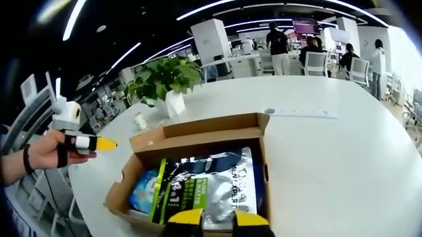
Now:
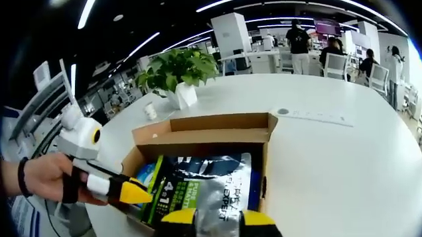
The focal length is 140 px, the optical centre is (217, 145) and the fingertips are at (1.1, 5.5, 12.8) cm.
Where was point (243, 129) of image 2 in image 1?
[236, 129]
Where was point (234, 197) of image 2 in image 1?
[242, 186]
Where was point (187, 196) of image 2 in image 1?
[197, 192]
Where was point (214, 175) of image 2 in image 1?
[220, 169]
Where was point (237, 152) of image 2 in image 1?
[237, 148]
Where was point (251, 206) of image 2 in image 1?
[259, 192]
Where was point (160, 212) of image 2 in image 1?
[173, 210]
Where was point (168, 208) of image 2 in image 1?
[179, 206]
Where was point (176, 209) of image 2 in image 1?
[187, 207]
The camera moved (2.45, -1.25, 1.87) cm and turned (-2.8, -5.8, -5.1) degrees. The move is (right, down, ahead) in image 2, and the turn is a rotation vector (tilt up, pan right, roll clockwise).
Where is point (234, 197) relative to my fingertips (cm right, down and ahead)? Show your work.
Same point in image 1: (242, 186)
Lens distortion: small
Without the rotation = (242, 186) rotated by (2.8, 5.8, 5.1) degrees = (253, 182)
Shift in x = 253 - 234 = 19 px
Pixels from centre = 253 - 217 = 36 px
Depth = (focal length * move right - pixels from centre * move ahead) / shift = (140 * 2.45 - 36 * 1.87) / 19 = (343 - 67.32) / 19 = 275.68 / 19 = 14.5 cm
Right of the camera ~ 1.8 cm
Down from the camera ~ 5.7 cm
Offset = (right, down, depth) - fingertips = (1.8, 5.7, 14.5) - (1.1, 5.5, 12.8) = (0.7, 0.2, 1.7) cm
Between the fingers? no
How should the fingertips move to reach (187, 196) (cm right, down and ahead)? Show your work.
Same point in image 1: (197, 192)
Lens distortion: small
Without the rotation = (197, 192) rotated by (2.8, 5.8, 5.1) degrees = (208, 183)
Shift in x = 208 - 187 = 21 px
Pixels from centre = 208 - 217 = -9 px
Depth = (focal length * move right - pixels from centre * move ahead) / shift = (140 * 2.45 - (-9) * 1.87) / 21 = (343 - (-16.83)) / 21 = 359.83 / 21 = 17.1 cm
Right of the camera ~ -3.9 cm
Down from the camera ~ 6.8 cm
Offset = (right, down, depth) - fingertips = (-3.9, 6.8, 17.1) - (1.1, 5.5, 12.8) = (-5.0, 1.3, 4.3) cm
Between the fingers? no
